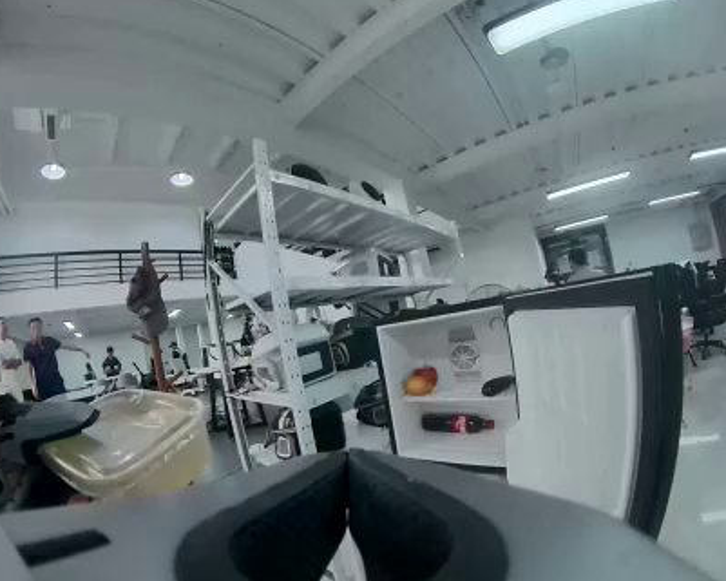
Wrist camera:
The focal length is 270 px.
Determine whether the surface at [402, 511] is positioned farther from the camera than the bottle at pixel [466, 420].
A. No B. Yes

A. No

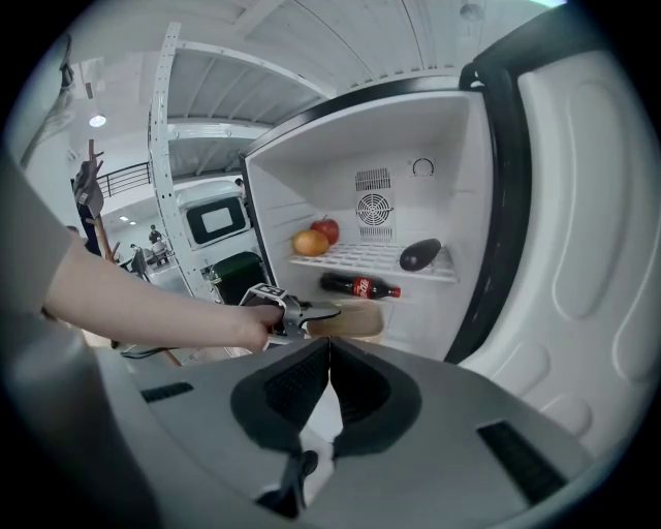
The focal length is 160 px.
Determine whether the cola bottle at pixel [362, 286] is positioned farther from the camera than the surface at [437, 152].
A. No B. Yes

B. Yes

